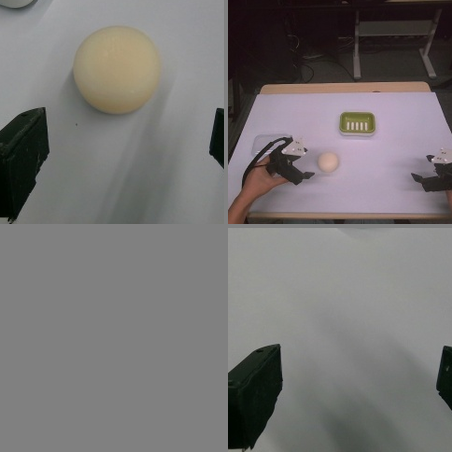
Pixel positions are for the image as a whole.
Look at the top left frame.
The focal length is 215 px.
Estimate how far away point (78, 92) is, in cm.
18.5
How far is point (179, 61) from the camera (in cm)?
18.7
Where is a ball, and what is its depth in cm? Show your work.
Pixel: (117, 69)
Endpoints: (72, 69), (160, 69)
Size in the image = 160 − 72 = 88 px
Real size ≈ 6.4 cm
Distance from the camera = focal length × real size / size in the image = 215 × 6.4 / 88 = 15.6 cm
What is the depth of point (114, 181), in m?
0.159
